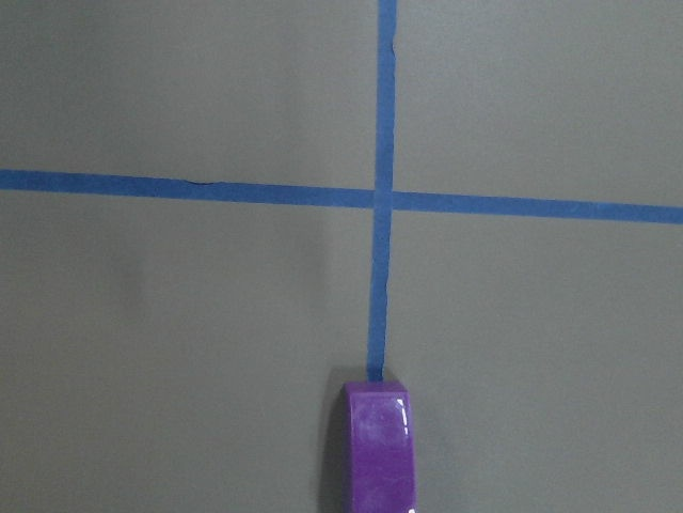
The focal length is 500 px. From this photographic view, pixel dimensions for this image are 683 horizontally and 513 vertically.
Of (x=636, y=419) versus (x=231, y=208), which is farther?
(x=636, y=419)

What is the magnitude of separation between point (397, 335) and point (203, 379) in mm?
104

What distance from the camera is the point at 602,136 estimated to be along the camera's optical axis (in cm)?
27.6

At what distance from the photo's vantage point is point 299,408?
0.262 meters

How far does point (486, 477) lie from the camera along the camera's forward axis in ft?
0.901

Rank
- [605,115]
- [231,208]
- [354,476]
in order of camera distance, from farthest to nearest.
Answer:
[605,115] > [231,208] > [354,476]

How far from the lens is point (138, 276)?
25.0 centimetres

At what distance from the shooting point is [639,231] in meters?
0.281

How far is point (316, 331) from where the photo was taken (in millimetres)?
262

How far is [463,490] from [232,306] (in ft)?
0.531

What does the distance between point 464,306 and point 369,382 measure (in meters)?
0.066

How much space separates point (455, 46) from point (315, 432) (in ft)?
0.716

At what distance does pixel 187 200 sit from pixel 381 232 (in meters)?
0.101

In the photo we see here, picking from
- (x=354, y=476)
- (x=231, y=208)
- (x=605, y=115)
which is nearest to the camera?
(x=354, y=476)

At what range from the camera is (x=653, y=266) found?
0.282m

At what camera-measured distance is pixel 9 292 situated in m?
0.243

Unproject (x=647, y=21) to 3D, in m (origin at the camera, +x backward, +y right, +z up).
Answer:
(-0.277, 0.172, 0.133)

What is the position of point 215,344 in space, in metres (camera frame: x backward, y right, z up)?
(-0.256, -0.065, -0.044)

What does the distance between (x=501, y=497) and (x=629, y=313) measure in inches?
4.97

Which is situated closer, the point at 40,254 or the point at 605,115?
the point at 40,254

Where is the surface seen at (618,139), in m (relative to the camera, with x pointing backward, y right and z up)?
(-0.277, 0.155, 0.067)

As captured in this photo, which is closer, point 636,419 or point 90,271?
point 90,271

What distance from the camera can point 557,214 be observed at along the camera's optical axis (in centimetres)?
27.5
